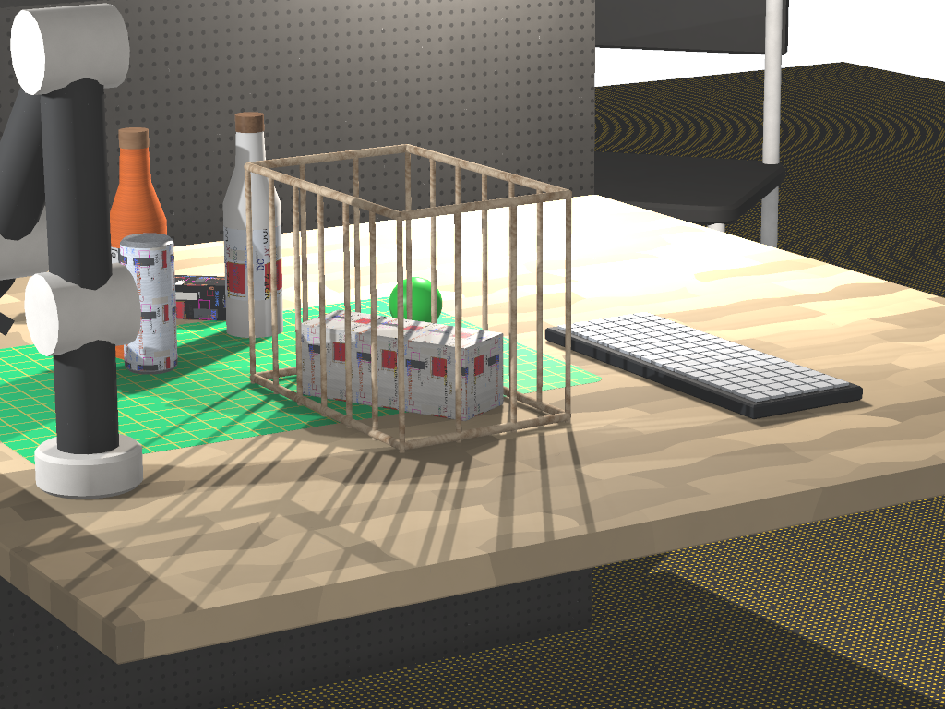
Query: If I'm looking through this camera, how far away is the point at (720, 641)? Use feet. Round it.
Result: Estimated at 12 feet.
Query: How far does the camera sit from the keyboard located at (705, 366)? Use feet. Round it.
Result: About 9 feet from the camera.
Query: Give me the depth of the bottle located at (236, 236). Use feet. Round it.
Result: 9 feet or so.
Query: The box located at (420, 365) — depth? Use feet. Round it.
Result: It's 8 feet away.
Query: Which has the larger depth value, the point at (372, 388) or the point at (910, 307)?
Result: Looks like the point at (910, 307).
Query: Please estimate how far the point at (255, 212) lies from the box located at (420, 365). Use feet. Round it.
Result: 1 foot or so.
